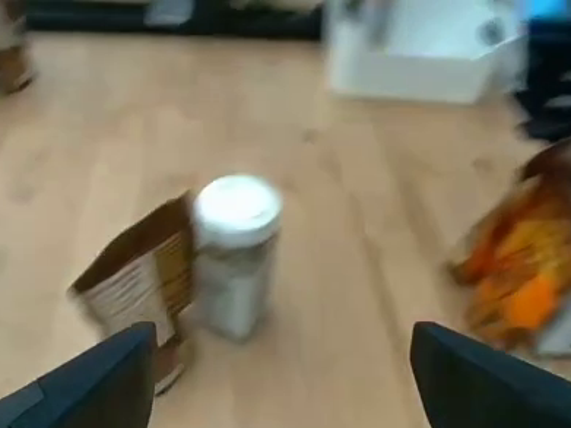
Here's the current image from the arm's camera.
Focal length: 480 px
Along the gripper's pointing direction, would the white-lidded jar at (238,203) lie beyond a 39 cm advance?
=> No.
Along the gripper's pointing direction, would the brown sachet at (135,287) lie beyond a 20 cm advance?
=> No.
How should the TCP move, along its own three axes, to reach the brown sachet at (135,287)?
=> Left 6.3 cm, down 3.3 cm and forward 12.0 cm.
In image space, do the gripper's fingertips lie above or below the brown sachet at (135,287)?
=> Below.
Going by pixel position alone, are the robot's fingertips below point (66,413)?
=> No.
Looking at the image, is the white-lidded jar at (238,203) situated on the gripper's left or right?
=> left
